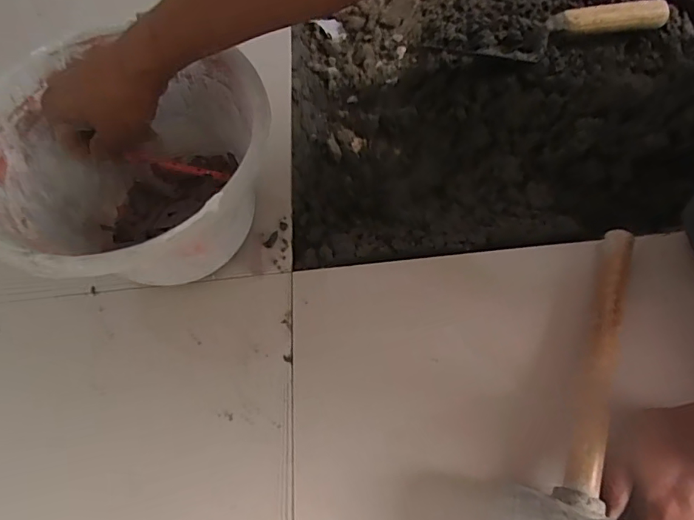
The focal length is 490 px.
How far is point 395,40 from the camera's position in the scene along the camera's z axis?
67.7 cm

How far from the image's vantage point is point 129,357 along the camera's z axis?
498 millimetres

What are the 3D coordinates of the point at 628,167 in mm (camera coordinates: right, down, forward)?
(296, -97, 490)

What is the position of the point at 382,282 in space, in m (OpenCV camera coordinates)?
(0.036, 0.022, 0.490)

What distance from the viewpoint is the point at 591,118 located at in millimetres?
504

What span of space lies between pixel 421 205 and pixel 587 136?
0.193m

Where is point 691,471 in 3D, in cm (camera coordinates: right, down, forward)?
(25.8, 15.8, 35.7)

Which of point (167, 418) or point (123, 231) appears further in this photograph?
point (123, 231)

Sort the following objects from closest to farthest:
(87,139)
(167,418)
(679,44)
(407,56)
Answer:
(87,139)
(167,418)
(679,44)
(407,56)

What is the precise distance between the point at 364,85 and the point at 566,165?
290mm

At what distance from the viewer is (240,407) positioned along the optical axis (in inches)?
18.11

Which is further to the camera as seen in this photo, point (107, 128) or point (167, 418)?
point (167, 418)

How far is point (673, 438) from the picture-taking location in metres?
0.369

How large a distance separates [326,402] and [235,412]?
0.084 metres

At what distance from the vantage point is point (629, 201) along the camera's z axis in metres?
0.510

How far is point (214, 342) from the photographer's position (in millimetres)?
488

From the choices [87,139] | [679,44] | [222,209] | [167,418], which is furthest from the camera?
[679,44]

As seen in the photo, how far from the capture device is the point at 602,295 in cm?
42.7

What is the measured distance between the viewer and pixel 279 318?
1.601 ft

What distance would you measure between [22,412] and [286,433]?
10.37 inches

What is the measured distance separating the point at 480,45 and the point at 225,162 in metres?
0.357

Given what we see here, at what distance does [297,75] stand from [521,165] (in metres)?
0.312

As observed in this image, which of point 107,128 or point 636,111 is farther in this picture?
point 636,111
